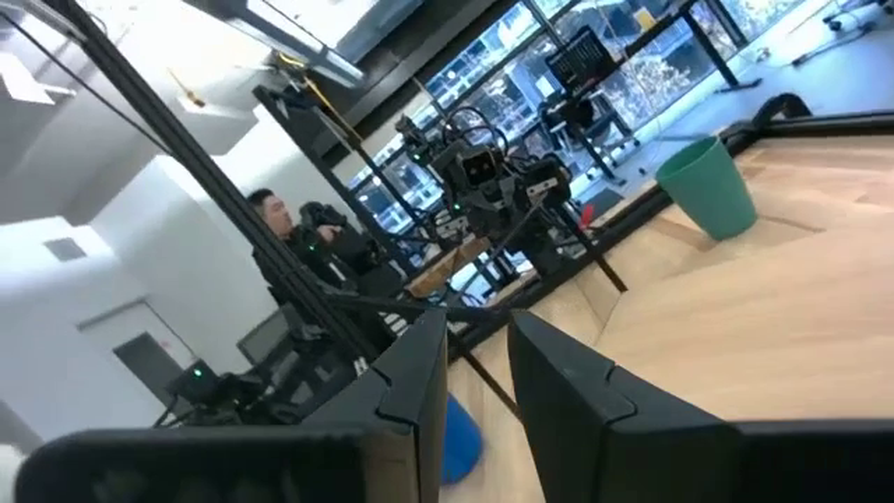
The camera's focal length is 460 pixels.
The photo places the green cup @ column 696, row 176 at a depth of 489 mm.
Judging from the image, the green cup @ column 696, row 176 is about 115 mm long.
